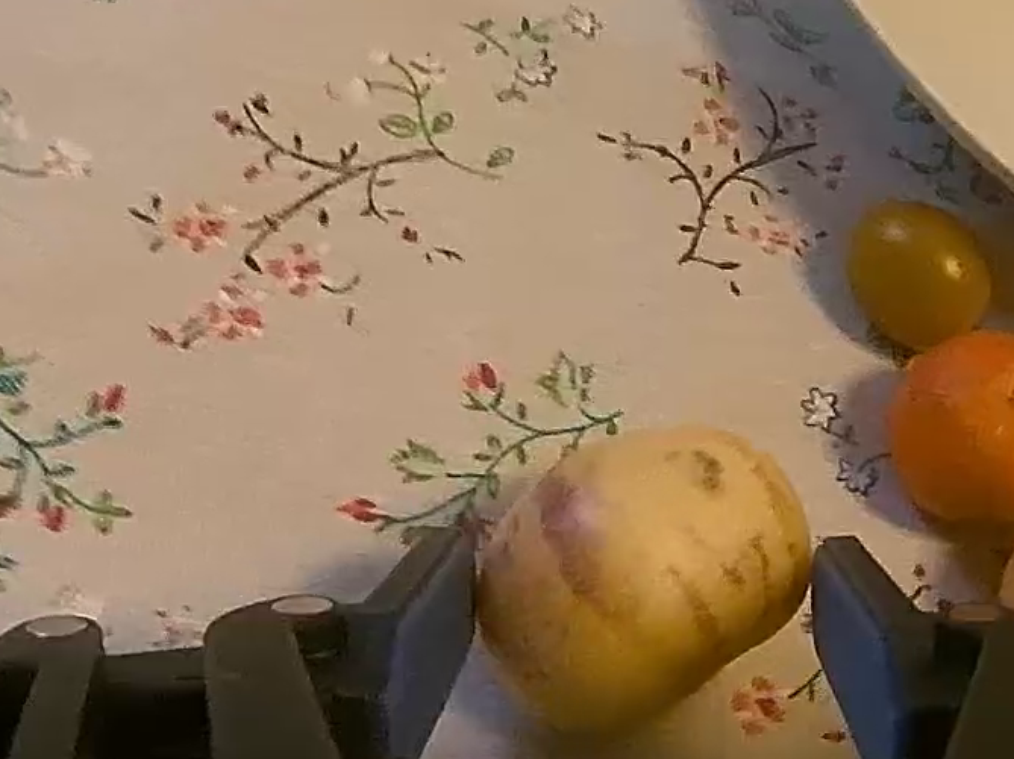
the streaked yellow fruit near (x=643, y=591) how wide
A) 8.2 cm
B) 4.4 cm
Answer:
B
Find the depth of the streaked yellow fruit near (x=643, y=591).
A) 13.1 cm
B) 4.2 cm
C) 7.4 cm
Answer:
A
